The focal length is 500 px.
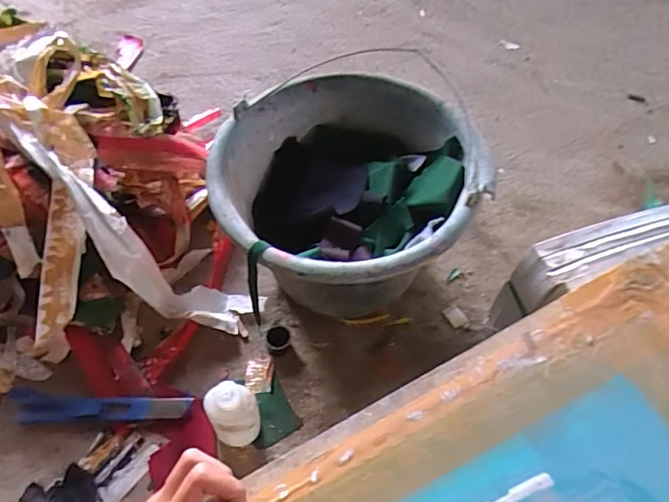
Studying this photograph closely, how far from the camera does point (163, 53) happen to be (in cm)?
79.2

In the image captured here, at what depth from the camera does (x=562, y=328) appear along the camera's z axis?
32.6 cm

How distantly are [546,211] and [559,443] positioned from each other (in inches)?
14.86

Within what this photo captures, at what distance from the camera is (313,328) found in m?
0.513

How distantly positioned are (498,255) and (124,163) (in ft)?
1.369

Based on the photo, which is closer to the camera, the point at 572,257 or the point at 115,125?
the point at 572,257

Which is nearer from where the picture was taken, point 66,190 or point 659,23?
point 66,190

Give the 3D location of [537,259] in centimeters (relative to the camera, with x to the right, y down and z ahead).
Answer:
(16.3, 0.6, 39.7)

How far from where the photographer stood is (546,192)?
62.9 centimetres

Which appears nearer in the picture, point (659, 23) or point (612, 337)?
point (612, 337)

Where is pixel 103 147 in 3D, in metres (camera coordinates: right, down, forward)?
(-0.237, -0.106, 0.508)

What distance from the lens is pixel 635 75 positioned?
0.783 metres

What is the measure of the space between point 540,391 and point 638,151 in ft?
1.682

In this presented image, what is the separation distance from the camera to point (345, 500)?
0.320m

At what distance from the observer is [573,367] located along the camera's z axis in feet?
1.029

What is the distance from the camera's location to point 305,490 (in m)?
0.329

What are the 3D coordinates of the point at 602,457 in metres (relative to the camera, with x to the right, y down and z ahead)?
(0.155, 0.120, 0.287)

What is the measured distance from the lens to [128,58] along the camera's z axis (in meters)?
0.780

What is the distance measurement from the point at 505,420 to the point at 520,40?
29.01 inches

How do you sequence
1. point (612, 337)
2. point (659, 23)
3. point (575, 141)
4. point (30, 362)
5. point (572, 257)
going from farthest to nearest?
point (659, 23)
point (575, 141)
point (30, 362)
point (572, 257)
point (612, 337)

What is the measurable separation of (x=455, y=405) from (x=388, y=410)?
0.145 feet

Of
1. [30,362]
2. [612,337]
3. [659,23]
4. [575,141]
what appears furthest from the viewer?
[659,23]

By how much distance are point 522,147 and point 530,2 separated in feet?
1.419
